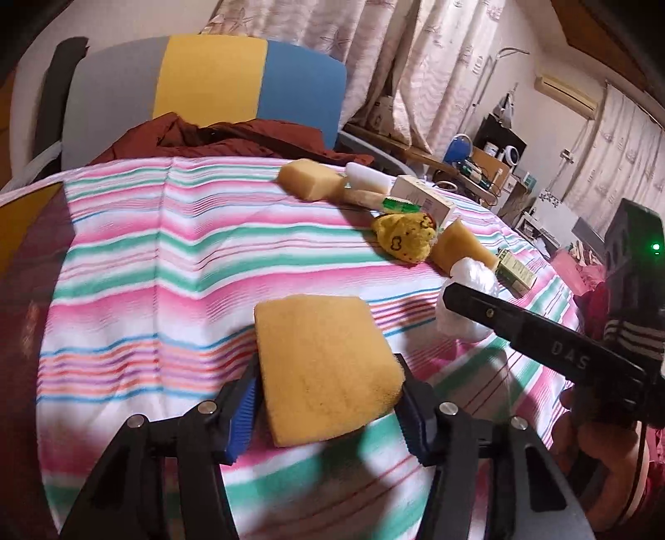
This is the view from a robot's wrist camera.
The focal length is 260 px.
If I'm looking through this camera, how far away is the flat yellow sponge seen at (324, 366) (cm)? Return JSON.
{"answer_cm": 9.7}
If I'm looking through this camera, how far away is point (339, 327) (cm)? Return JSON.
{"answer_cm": 11.2}
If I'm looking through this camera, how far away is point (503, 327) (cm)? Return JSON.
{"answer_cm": 11.5}
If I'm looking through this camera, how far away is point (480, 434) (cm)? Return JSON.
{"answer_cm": 6.2}
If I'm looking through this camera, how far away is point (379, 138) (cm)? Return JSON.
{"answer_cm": 103.7}
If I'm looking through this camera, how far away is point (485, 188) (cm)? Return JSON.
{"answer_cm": 151.7}
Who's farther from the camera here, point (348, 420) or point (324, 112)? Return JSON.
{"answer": "point (324, 112)"}
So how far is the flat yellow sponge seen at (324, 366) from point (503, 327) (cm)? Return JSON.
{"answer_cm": 10.0}
